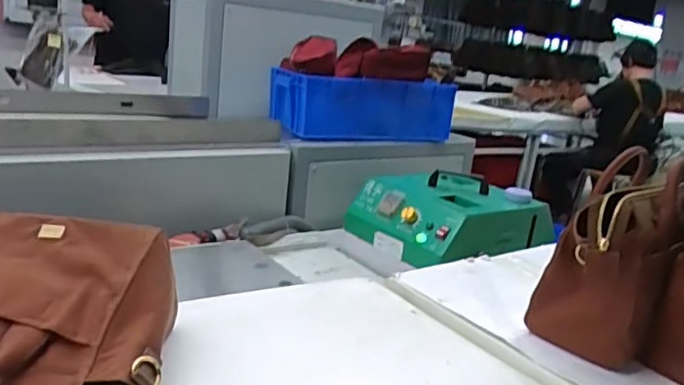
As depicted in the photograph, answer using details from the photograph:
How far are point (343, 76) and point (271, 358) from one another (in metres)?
1.08

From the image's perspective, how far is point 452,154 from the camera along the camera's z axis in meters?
1.75

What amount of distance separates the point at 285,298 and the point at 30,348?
1.073 feet

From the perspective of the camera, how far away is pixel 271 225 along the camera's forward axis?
4.240ft

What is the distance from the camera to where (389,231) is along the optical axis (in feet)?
4.16

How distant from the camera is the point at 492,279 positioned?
91.9cm

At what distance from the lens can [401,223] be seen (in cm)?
124.9

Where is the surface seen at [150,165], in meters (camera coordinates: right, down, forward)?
(-0.372, -0.053, 1.159)

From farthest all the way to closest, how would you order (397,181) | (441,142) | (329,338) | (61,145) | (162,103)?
(441,142), (162,103), (397,181), (61,145), (329,338)

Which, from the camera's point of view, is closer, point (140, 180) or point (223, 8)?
point (140, 180)

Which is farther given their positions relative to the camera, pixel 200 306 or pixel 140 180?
pixel 140 180

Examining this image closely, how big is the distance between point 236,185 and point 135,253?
26.39 inches

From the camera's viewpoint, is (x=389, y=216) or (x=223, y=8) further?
(x=223, y=8)

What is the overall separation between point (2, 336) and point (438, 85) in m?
1.40

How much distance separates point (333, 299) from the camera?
0.79 meters

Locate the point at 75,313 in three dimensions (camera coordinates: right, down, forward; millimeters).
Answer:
(-238, 108, 532)

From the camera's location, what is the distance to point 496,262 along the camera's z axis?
100.8 centimetres

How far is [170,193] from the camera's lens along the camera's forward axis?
1185 mm

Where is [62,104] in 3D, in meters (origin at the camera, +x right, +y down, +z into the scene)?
(-0.699, -0.221, 1.492)

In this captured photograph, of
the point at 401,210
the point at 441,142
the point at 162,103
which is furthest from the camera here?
the point at 441,142

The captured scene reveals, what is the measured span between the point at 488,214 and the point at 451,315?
47.4 centimetres

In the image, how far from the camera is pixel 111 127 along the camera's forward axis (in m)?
1.21

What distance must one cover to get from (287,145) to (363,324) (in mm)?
761
